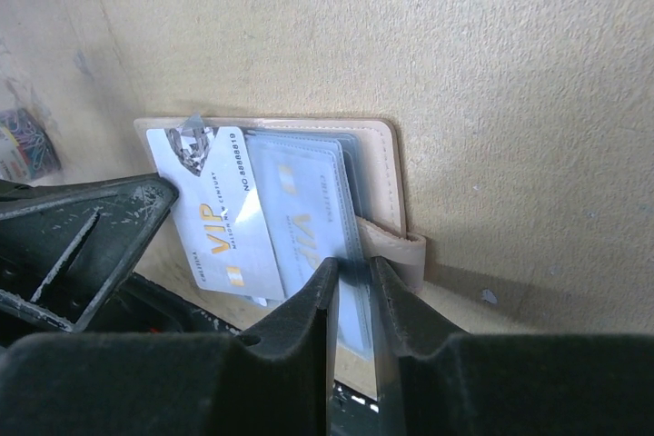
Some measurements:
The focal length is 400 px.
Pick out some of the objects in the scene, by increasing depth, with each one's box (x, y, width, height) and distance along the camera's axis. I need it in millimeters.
beige leather wallet: [134, 117, 292, 175]; 134 mm
white VIP card: [247, 134, 125, 224]; 144 mm
white VIP card: [146, 118, 139, 183]; 182 mm

